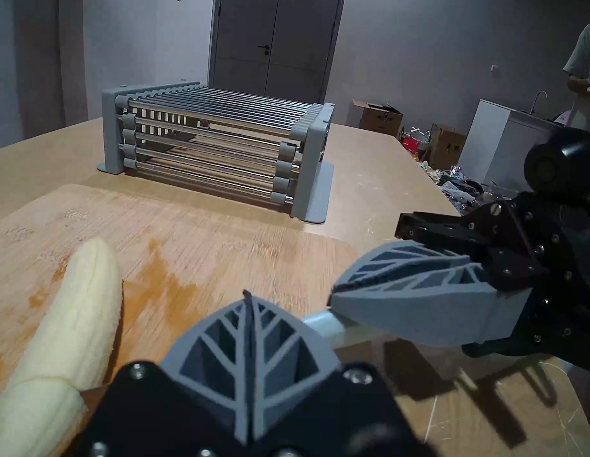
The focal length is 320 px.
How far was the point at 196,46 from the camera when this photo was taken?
3.47 metres

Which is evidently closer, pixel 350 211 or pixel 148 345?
pixel 148 345

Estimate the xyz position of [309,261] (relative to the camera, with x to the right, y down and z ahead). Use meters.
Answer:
(0.011, 0.023, 0.218)

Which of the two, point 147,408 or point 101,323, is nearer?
point 147,408

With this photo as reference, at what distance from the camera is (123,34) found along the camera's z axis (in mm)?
1789

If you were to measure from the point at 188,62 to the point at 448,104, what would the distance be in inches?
127.27

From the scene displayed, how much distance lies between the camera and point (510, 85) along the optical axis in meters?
3.71

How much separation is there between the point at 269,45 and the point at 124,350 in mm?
4377

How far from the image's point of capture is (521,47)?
3.49m

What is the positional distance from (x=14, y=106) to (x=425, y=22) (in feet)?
13.71

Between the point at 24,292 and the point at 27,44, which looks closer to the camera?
the point at 24,292

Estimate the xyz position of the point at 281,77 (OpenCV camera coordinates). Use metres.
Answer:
(-0.147, -1.962, 3.948)

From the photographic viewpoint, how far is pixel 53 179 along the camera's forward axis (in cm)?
28.5

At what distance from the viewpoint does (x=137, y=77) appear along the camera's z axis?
208.9 centimetres

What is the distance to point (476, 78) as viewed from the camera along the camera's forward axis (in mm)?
3740

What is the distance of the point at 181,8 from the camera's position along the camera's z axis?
2.88 metres

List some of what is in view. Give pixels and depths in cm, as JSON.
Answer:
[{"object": "banana", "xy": [64, 358], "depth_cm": 9.3}]

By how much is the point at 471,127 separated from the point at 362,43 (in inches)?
66.11
